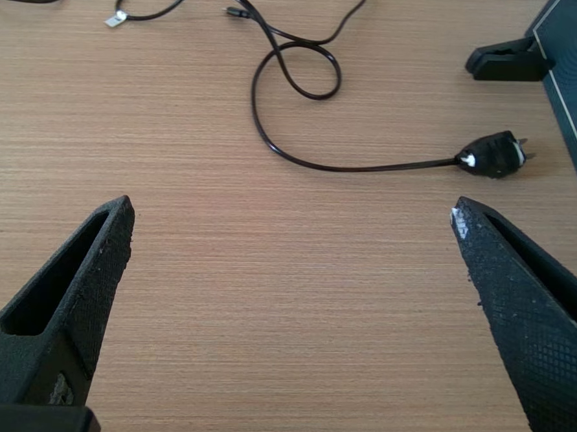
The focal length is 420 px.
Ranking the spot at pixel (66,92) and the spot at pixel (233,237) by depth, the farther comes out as the spot at pixel (66,92).
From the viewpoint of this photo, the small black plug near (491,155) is 29 cm away.
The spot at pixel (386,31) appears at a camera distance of 37 cm.
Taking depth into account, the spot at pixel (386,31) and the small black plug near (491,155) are 15 cm apart.
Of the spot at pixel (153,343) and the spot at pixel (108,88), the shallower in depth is the spot at pixel (153,343).
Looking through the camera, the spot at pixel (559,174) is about 32 cm away.
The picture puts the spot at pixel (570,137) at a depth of 33 cm.
